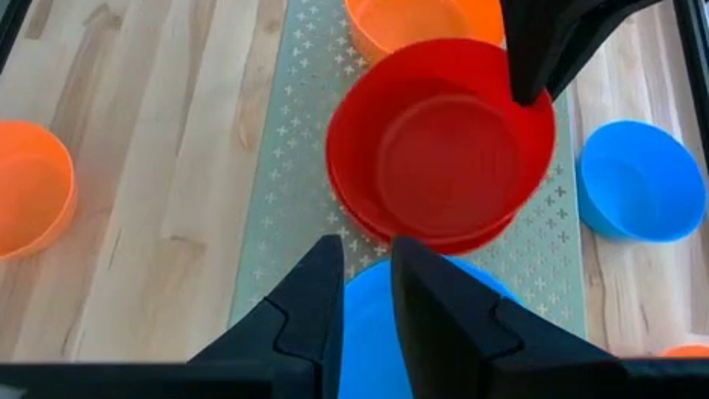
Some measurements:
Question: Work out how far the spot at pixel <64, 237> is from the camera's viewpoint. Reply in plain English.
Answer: 41cm or so.

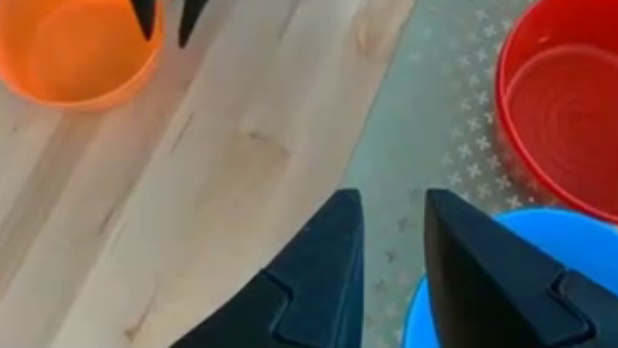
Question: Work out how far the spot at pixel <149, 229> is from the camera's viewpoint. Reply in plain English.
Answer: 44cm or so.

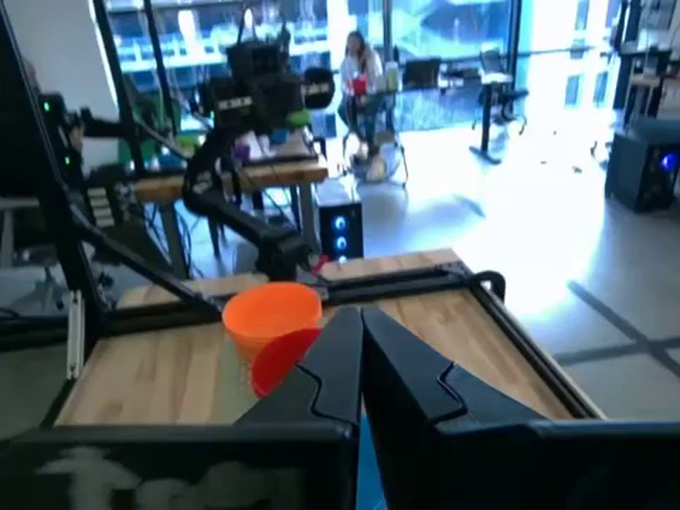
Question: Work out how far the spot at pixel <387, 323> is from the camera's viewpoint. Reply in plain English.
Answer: 10cm or so.

